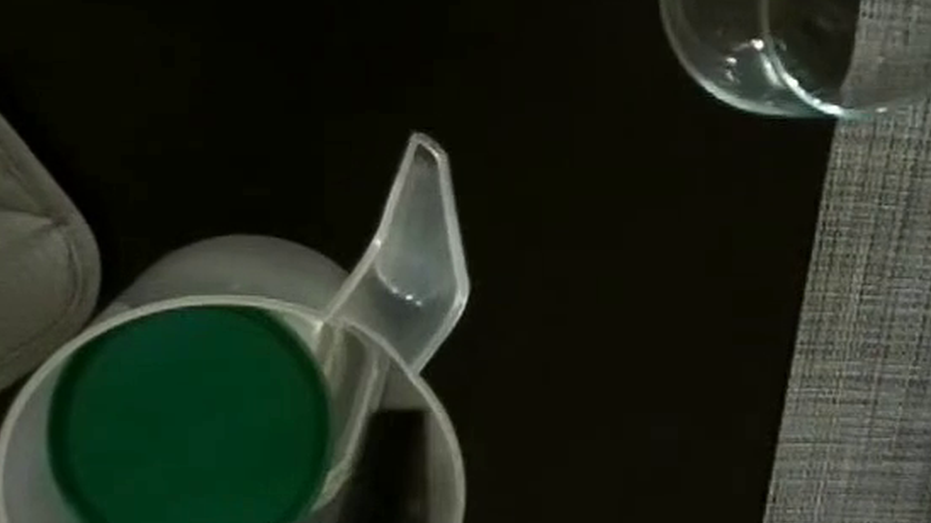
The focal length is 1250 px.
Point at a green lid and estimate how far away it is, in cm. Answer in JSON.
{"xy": [186, 421], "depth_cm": 38.6}
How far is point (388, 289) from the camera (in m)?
0.38
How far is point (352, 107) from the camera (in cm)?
45.9
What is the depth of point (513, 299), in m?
0.50
